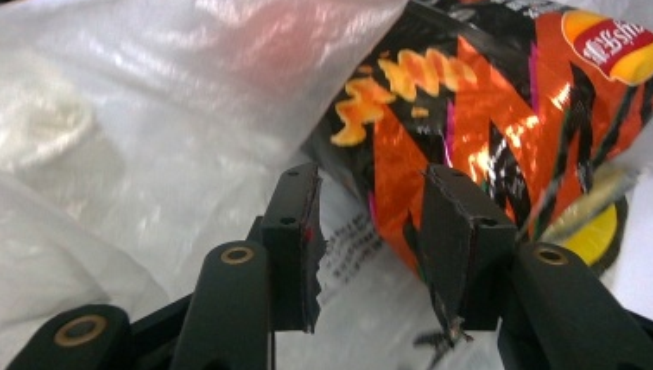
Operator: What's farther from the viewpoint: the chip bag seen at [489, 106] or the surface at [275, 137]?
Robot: The surface at [275, 137].
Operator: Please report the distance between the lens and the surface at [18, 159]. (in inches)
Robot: 8.3 inches.
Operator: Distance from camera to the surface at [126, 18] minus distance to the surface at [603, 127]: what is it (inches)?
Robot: 6.7 inches.
